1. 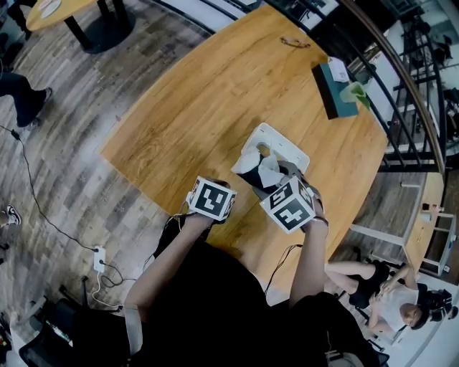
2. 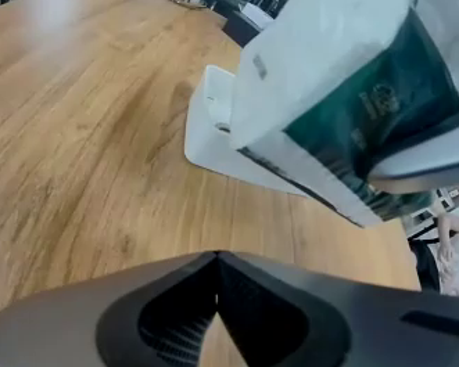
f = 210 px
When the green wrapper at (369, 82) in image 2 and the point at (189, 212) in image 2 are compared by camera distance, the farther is the point at (189, 212) in image 2.
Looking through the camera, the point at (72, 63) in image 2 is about 7.5 inches away.
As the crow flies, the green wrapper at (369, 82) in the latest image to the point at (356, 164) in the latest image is 2.0 inches.
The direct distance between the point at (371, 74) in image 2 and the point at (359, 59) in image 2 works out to 0.3 inches.
